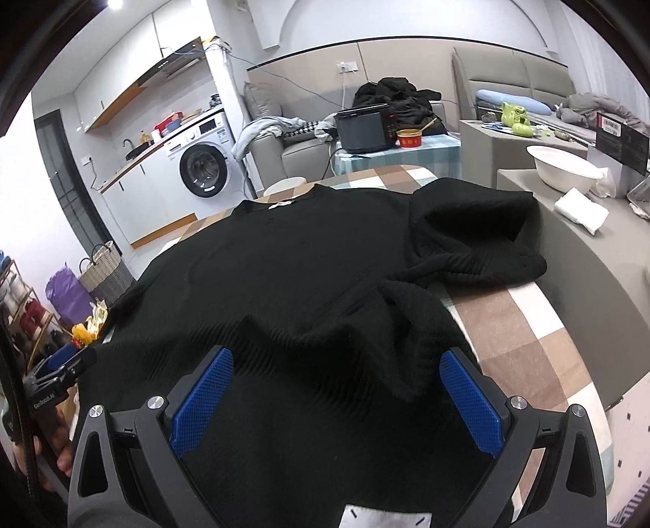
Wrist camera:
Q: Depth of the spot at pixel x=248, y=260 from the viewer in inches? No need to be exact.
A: 15
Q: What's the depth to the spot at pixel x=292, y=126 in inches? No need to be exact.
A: 68
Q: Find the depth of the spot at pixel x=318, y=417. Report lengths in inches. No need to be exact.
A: 7
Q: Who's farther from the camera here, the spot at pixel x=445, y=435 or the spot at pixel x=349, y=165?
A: spot at pixel x=349, y=165
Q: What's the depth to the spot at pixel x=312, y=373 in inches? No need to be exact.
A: 8
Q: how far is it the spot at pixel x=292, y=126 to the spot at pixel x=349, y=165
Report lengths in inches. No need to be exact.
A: 40
